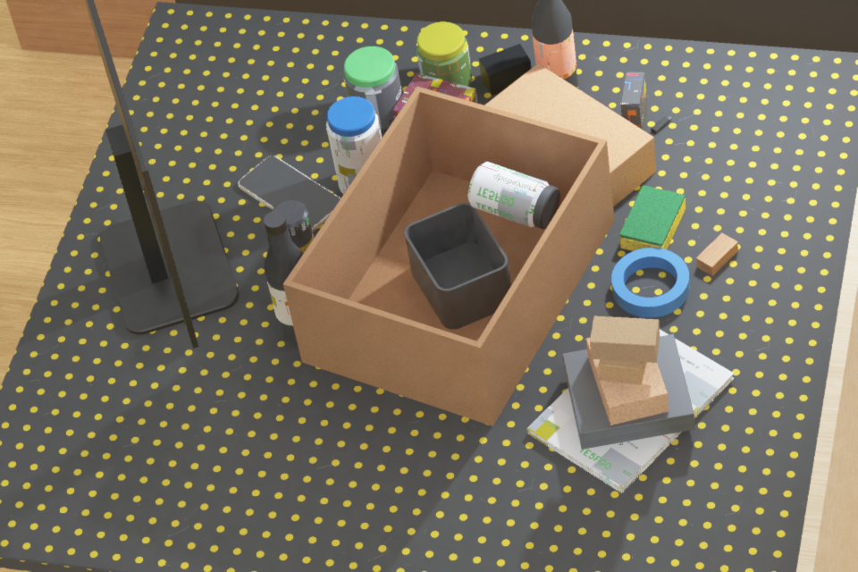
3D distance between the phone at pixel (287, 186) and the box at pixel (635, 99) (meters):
0.5
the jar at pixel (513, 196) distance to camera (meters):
3.7
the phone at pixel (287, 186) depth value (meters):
3.9
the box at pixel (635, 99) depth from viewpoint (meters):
3.8
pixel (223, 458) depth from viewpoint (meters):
3.6
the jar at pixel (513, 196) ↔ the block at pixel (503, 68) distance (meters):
0.4
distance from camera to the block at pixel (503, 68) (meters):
4.0
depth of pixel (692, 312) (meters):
3.7
